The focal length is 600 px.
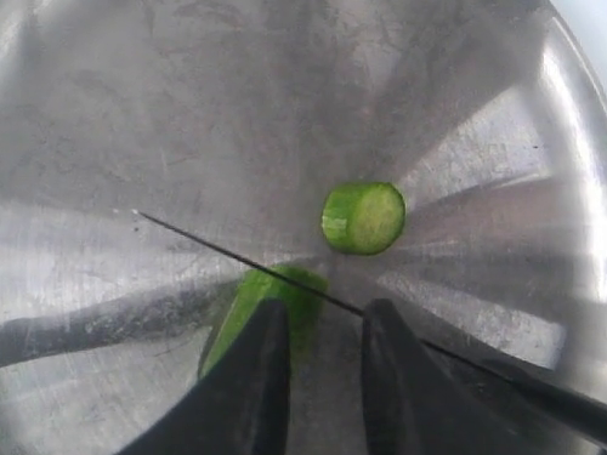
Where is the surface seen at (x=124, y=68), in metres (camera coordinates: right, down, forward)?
(-0.049, -0.043, 0.162)

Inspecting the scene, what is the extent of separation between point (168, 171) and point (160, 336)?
1.75 inches

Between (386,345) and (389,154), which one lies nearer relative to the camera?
(386,345)

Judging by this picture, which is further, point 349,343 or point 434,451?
point 349,343

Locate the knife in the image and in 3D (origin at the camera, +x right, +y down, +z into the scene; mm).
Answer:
[237,256], at (-19, 8, 172)

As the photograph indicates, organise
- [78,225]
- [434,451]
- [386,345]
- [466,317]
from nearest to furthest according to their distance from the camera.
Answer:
[434,451] < [386,345] < [78,225] < [466,317]

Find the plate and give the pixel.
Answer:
(79, 102)

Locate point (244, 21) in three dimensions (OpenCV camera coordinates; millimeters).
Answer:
(-18, -62, 177)

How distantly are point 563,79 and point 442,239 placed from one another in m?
0.087

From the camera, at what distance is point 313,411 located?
0.186m

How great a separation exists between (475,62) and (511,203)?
0.053 meters

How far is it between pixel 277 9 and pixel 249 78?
2.5cm

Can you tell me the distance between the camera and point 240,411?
0.090m

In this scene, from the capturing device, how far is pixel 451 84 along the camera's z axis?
0.208 m

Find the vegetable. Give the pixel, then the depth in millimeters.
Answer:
(363, 217), 177 millimeters

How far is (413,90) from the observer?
0.201m

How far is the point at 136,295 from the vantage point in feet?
0.529

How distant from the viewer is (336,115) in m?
0.188

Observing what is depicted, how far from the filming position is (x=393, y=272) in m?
0.196

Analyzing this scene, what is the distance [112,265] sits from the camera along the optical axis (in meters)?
0.159
